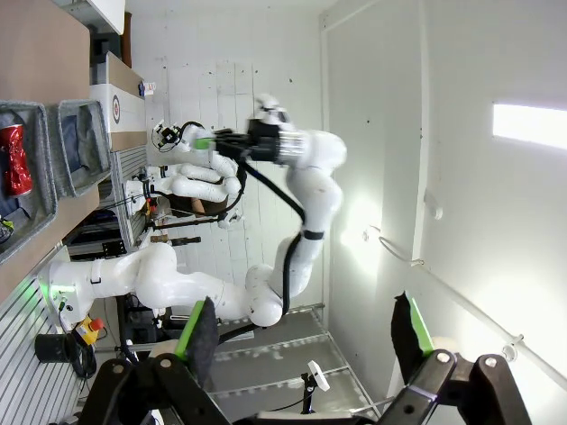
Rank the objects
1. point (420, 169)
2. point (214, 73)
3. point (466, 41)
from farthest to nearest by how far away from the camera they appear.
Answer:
point (214, 73)
point (420, 169)
point (466, 41)

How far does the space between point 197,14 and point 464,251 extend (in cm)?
343.1

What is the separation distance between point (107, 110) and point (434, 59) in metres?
2.170

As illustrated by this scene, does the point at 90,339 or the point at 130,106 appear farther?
the point at 130,106

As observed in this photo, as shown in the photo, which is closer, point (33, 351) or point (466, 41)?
point (33, 351)

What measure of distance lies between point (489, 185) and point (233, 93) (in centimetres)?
270.2

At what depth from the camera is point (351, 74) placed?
10.360 feet

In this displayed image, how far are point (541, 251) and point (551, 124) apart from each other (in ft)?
2.238

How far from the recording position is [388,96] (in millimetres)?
2639

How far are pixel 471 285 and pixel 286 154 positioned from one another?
189.0 centimetres

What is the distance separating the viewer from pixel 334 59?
3381 millimetres

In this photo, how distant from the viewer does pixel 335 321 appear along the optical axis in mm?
4140

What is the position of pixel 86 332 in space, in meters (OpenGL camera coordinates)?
(-0.627, -0.377, -0.854)

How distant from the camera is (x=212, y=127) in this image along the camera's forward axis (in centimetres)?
339.5

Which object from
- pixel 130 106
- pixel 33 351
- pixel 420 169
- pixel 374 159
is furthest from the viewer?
pixel 374 159

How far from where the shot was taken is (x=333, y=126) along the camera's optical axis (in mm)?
3680

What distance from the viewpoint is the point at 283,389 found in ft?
10.327

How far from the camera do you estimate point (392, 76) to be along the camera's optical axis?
2.550 metres

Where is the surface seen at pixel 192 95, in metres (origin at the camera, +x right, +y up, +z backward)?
(-0.975, 1.252, -3.264)

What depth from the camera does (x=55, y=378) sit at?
674 mm

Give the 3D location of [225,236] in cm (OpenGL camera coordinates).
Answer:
(-66.1, -27.2, -370.5)

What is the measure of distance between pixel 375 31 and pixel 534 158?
6.378 feet

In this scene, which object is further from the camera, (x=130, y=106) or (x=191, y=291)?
(x=130, y=106)
